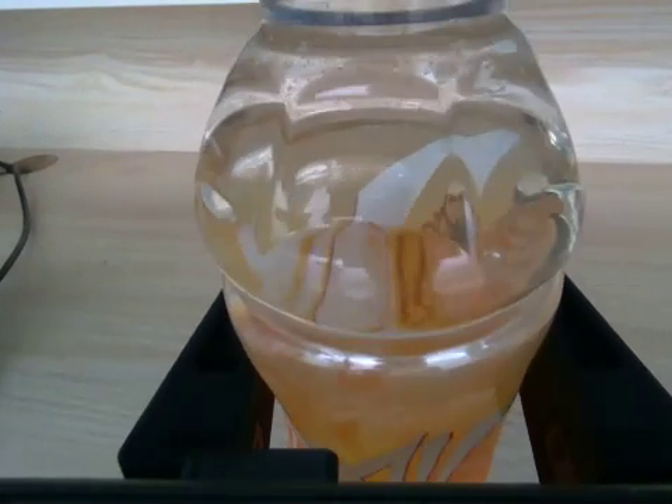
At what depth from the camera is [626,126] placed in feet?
1.295

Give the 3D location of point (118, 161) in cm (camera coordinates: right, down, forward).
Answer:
(-22.8, -9.5, 49.0)

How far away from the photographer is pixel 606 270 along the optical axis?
11.96 inches

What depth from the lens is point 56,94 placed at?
1.629ft

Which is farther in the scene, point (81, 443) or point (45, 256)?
point (45, 256)

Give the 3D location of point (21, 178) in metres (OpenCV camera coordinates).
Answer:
(-0.315, -0.074, 0.472)

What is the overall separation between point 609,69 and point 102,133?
1.654 ft

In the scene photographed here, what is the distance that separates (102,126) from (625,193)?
0.522 metres

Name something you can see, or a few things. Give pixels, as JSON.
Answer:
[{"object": "orange bottle", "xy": [388, 301]}]

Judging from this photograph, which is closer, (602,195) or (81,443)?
(81,443)

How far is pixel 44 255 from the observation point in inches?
14.26

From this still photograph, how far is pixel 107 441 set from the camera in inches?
9.08

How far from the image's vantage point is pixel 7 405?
252 mm

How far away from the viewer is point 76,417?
0.243 m

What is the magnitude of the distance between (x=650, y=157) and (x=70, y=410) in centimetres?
48.9

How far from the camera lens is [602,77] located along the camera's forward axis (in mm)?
374

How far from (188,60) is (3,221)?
21.8 centimetres

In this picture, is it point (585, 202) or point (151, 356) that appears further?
point (585, 202)
